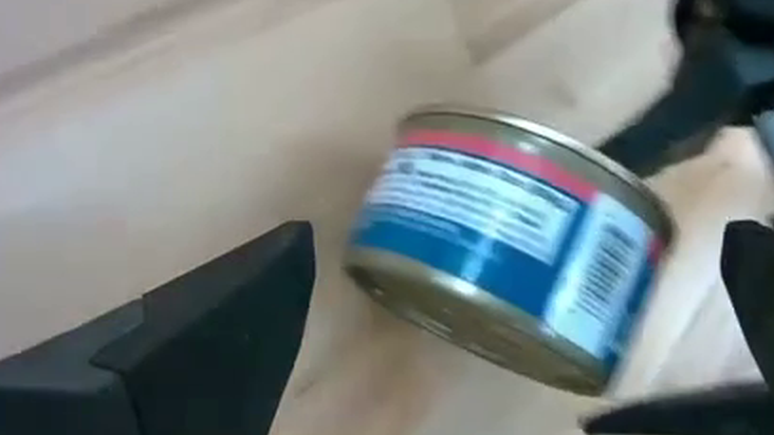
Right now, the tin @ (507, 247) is 2.5 centimeters from the gripper tips.
